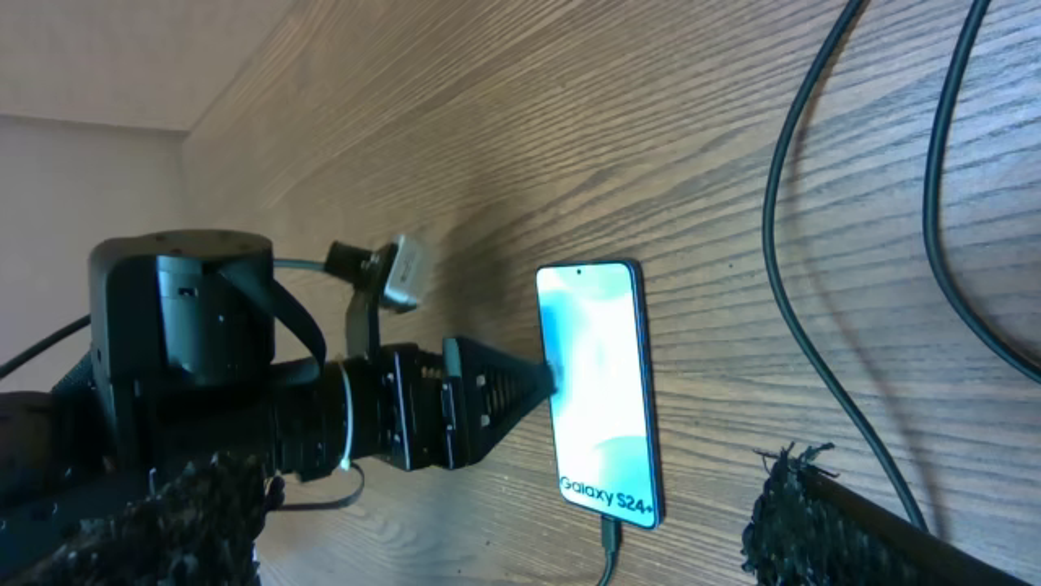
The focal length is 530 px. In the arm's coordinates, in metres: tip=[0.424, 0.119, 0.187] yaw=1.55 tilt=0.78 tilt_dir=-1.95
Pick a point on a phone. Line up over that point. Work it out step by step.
Phone: at (591, 292)
Spot straight below the gripper: (816, 312)
Error right in the image ≈ -0.119 m
Error up in the image ≈ -0.005 m (measured in the arm's xy plane; from this camera angle, the point appears above the landing spot)
Image right, in the arm's axes = (cos(yaw), sin(yaw)) = (cos(1.55), sin(1.55)) = (0.021, 1.000)
Image up, in the arm's axes = (-sin(yaw), cos(yaw)) = (-1.000, 0.021)
Move = error right × image right + error up × image up = -0.119 × (0.021, 1.000) + (-0.005) × (-1.000, 0.021) = (0.003, -0.119) m
New position = tip + move = (0.424, 0.119) + (0.003, -0.119) = (0.427, 0.000) m
Length of the move = √(0.003² + (-0.119)²) = 0.119 m
Lined up to begin with (within 0.02 m)? 0.119 ≥ 0.02, so no
